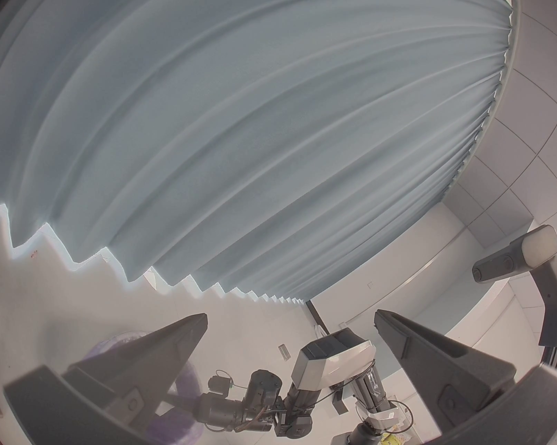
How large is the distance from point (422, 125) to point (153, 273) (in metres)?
1.419

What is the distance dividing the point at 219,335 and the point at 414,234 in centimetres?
286.2

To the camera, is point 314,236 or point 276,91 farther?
point 314,236

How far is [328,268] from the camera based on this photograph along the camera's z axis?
1665mm

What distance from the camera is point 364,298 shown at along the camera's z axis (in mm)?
2332

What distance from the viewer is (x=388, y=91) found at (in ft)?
1.351

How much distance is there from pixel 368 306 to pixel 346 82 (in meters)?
2.735

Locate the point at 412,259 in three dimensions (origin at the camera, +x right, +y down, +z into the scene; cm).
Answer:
(200.0, 54.2, 223.6)

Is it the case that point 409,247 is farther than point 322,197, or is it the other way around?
point 409,247

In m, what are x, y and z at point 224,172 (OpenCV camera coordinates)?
(-0.141, -0.132, 0.454)

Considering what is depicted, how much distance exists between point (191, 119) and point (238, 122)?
0.156 meters

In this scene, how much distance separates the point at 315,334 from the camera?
209.6 cm

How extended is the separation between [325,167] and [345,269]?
1.828 meters

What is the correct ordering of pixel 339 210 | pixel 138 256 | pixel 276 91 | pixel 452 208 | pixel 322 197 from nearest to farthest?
pixel 276 91, pixel 138 256, pixel 322 197, pixel 339 210, pixel 452 208

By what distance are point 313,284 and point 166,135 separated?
77.29 inches

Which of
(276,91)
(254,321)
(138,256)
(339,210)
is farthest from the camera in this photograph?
(254,321)

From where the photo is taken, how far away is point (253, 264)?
965mm

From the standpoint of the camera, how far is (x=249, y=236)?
0.779 metres

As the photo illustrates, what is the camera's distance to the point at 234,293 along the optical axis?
1.150 m

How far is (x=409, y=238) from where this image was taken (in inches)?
92.04

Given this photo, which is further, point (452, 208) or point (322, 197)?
point (452, 208)

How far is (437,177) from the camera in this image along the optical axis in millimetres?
1316

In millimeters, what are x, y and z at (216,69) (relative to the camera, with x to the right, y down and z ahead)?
(-123, -295, 275)
